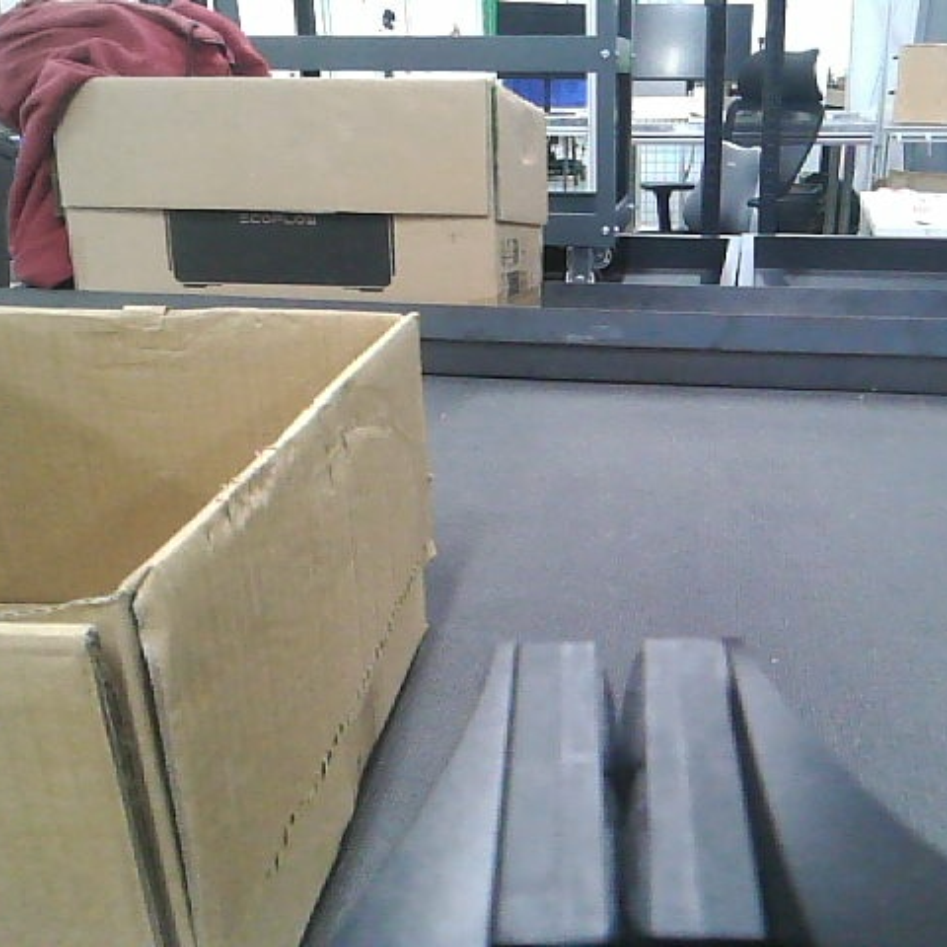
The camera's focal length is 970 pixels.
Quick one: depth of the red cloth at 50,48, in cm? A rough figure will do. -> 106 cm
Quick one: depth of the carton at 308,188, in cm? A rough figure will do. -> 102 cm
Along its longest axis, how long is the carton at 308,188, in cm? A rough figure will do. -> 53 cm
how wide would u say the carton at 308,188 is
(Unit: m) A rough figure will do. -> 0.22 m
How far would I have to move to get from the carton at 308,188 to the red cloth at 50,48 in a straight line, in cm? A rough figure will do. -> 33 cm
